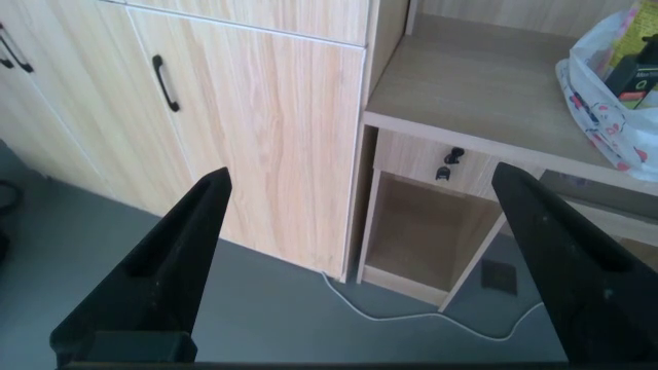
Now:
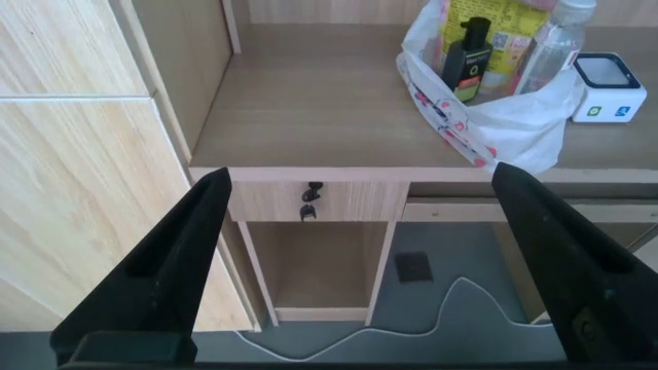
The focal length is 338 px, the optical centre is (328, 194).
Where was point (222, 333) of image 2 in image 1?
[312, 273]
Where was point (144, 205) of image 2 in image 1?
[315, 134]
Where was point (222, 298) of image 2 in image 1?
[332, 237]
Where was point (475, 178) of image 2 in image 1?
[614, 181]
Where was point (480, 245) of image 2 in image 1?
hidden
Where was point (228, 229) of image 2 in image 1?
[363, 175]
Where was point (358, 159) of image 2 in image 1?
[504, 138]
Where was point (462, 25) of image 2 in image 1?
[643, 39]
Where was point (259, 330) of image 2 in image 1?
[343, 281]
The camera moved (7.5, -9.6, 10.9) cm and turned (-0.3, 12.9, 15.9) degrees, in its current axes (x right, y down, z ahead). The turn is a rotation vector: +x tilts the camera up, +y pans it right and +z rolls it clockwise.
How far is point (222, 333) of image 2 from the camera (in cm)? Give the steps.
In image 1: (312, 273)
Lens distortion: small
Without the rotation = (312, 273) rotated by (0.3, -12.9, -15.9) degrees = (258, 286)
Parallax in y = 286 - 333 = -47 px
Pixels from centre = 286 - 194 = 92 px
Depth = (focal length * move down - pixels from centre * move ahead) / parallax = (338 * (-9.6) - 92 * 10.9) / (-47) = (-3244.8 - 1002.8) / (-47) = -4247.6 / (-47) = 90.4 cm
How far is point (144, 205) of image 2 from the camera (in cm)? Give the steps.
In image 1: (315, 134)
Lens distortion: small
Without the rotation = (315, 134) rotated by (0.3, -12.9, -15.9) degrees = (221, 147)
Parallax in x = 221 - 144 = 77 px
Pixels from centre = 221 - 328 = -107 px
Depth = (focal length * move right - pixels from centre * move ahead) / parallax = (338 * 7.5 - (-107) * 10.9) / 77 = (2535 - (-1166.3)) / 77 = 3701.3 / 77 = 48.1 cm
